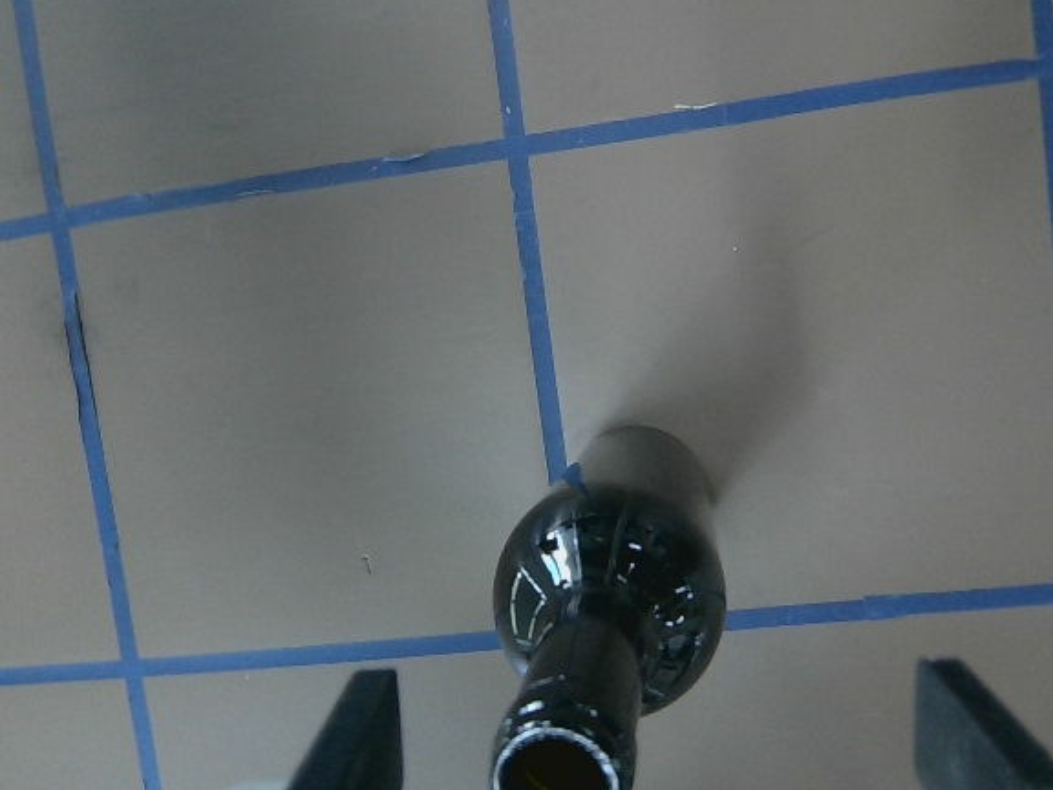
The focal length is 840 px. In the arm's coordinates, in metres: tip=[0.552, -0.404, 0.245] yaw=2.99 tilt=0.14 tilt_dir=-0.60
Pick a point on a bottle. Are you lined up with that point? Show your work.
Bottle: at (613, 571)
Spot straight below the gripper: (669, 566)
Offset right in the image ~ -0.015 m
Offset up in the image ~ 0.000 m
Image right, in the arm's axes = (cos(yaw), sin(yaw)) = (cos(2.99), sin(2.99)) = (-0.989, 0.151)
Image up, in the arm's axes = (-sin(yaw), cos(yaw)) = (-0.151, -0.989)
Move = offset right * image right + offset up * image up = -0.015 * (-0.989, 0.151) + 0.000 * (-0.151, -0.989) = (0.015, -0.002) m
Target = tip + move = (0.552, -0.404) + (0.015, -0.002) = (0.567, -0.406) m
Length of the move = sqrt(0.015**2 + (-0.002)**2) = 0.015 m
Lined up (within 0.02 m)? 0.015 < 0.02, so yes
